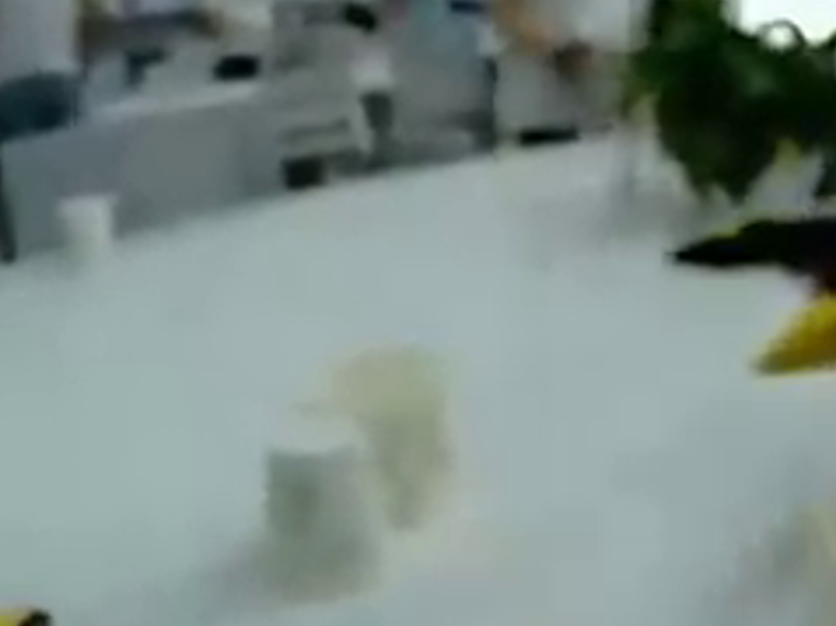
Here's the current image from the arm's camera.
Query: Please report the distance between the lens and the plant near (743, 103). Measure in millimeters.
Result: About 787 mm
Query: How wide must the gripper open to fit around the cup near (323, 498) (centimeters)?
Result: About 5.6 cm
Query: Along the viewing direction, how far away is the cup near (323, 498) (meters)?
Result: About 0.349 m
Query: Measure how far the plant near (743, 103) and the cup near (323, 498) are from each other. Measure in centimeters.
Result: About 66.9 cm
